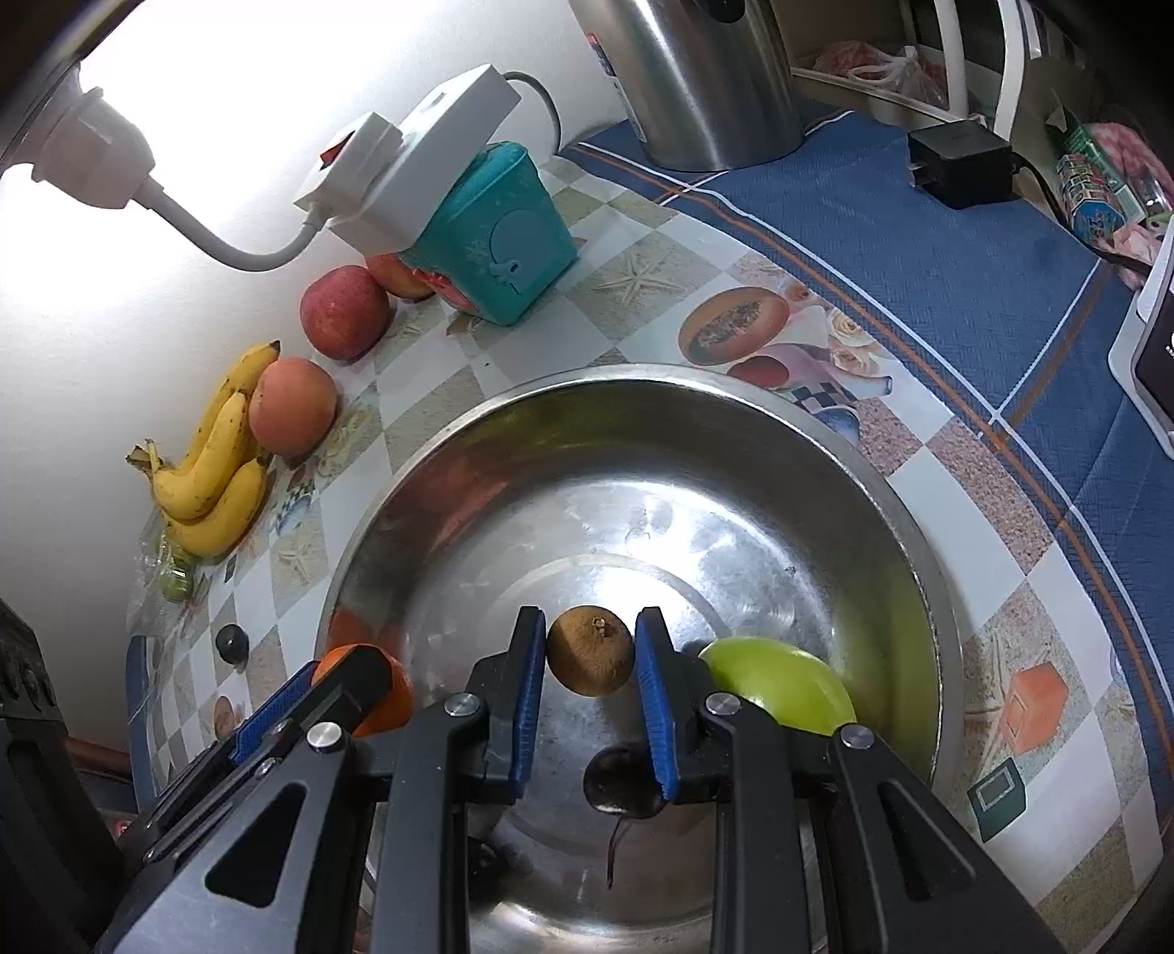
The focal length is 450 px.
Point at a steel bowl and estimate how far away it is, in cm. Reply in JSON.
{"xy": [687, 492], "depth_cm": 15.9}
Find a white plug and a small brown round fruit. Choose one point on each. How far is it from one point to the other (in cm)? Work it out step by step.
White plug: at (381, 180), depth ≈ 13.9 cm
Small brown round fruit: at (588, 643), depth ≈ 11.9 cm
Offset in the image plane ≈ 19.4 cm
Depth offset = 13.9 - 11.9 = 2.0 cm
Straight-line distance = √(offset in the image plane² + depth offset²) = √(19.4² + 2.0²) = 19.5 cm
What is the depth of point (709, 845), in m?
0.113
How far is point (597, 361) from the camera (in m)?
0.204
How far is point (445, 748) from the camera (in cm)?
6.5
